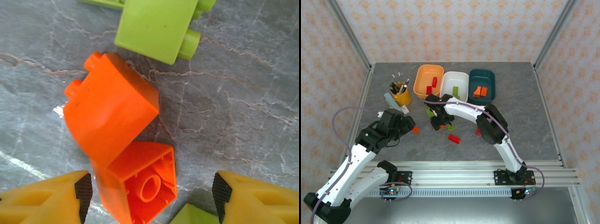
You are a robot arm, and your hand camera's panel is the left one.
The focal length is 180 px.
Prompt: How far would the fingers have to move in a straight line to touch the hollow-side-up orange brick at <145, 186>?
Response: approximately 0.7 cm

